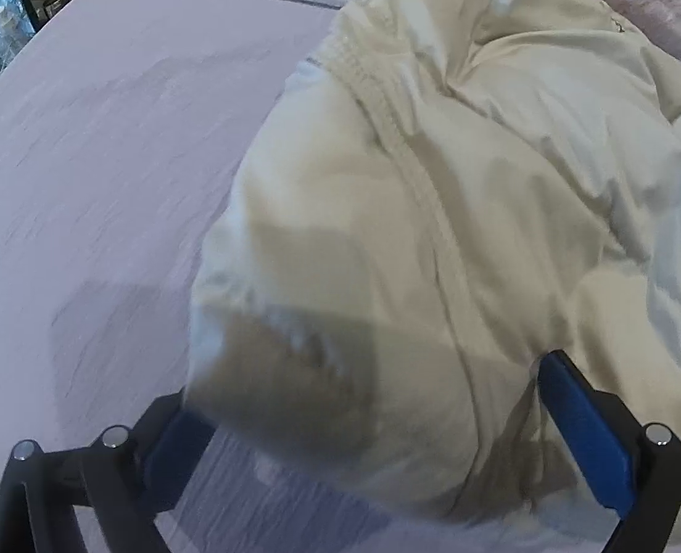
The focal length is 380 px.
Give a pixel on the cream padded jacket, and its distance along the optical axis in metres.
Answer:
[513,221], 0.106 metres

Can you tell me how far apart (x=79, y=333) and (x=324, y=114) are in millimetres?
138

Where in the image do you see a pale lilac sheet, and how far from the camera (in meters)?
(81,196), 0.155 meters

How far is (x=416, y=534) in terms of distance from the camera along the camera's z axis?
127 millimetres

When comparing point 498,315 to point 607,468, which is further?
point 498,315

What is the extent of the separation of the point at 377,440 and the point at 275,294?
0.046 metres

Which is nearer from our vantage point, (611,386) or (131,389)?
(611,386)

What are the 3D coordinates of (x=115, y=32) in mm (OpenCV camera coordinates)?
(-164, -161, 186)

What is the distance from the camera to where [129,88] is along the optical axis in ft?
0.571

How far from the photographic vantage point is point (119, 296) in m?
0.144

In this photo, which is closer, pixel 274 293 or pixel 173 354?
pixel 274 293

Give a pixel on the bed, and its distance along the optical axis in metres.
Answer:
(81, 159), 0.160 metres

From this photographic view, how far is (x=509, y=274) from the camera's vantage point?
10.4cm

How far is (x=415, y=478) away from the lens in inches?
3.74

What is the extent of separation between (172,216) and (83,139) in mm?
83

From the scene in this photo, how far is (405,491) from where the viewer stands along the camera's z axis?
0.096 meters

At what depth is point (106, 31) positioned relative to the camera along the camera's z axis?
186 millimetres

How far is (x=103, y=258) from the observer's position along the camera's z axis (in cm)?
14.8

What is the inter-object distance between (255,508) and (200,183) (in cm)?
14.0

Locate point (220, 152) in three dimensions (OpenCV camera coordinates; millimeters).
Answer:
(-58, -57, 167)
